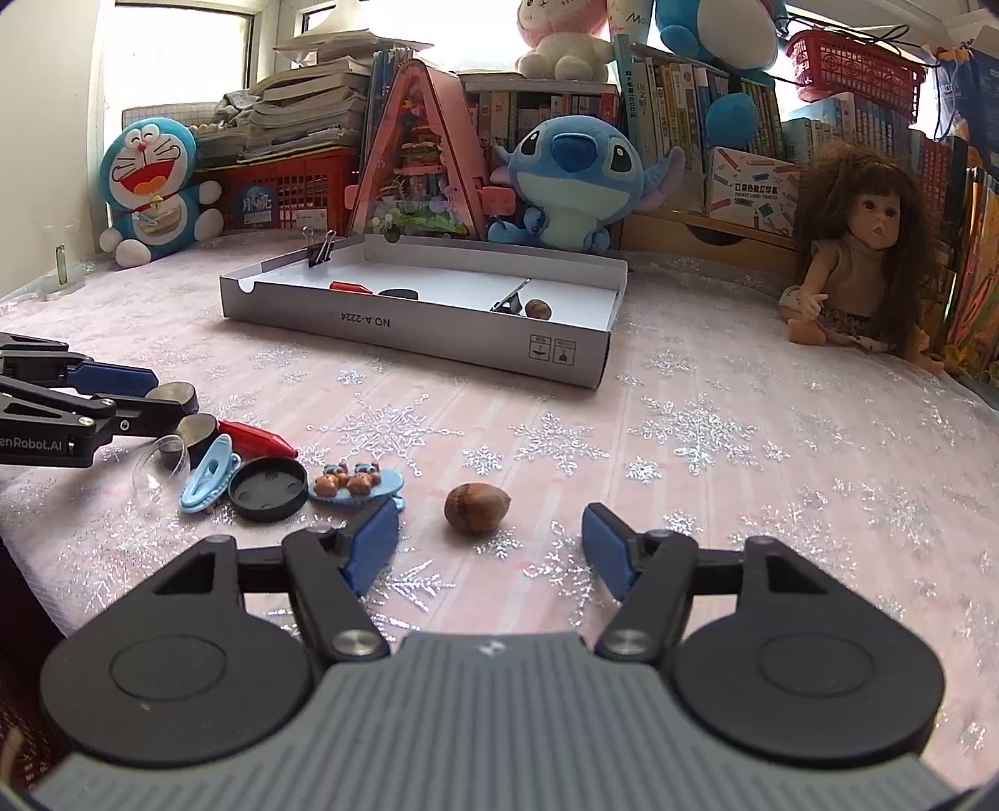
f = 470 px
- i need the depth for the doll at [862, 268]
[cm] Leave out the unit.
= 36.4
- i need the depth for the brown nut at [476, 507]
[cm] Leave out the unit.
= 16.0
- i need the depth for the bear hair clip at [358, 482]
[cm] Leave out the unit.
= 16.1
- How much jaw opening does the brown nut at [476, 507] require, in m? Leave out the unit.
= 0.022
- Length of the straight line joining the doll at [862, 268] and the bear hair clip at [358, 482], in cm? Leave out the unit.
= 51.0
